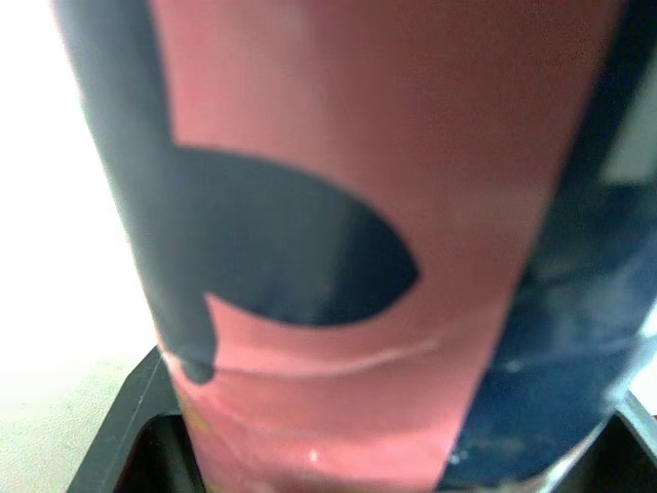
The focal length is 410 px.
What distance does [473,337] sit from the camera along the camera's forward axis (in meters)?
0.048

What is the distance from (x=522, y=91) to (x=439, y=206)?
1.3 cm

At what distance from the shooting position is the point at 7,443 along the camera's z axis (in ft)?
0.297

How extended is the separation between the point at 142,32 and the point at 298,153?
0.78 inches

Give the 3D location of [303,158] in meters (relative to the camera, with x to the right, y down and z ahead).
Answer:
(-0.003, -0.009, 0.041)

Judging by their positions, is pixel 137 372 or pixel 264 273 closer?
pixel 264 273

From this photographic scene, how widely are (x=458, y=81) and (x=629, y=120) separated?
0.019 meters

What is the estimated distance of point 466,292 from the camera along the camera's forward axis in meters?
0.046

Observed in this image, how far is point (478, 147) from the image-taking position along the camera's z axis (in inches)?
1.53

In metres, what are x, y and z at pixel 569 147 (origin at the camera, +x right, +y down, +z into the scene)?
(0.024, -0.010, 0.040)

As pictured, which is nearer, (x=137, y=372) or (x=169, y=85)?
(x=169, y=85)

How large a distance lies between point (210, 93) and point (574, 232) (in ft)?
0.136

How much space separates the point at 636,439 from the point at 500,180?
4.6 cm

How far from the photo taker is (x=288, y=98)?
1.51 inches

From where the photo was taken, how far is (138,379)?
0.220ft

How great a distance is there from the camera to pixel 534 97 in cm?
3.7

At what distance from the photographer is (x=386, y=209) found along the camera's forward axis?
0.042 meters

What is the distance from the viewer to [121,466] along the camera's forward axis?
54 millimetres

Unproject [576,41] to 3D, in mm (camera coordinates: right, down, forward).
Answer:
(22, -18, 35)

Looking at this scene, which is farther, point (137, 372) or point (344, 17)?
point (137, 372)

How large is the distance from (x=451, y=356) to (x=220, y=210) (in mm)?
33
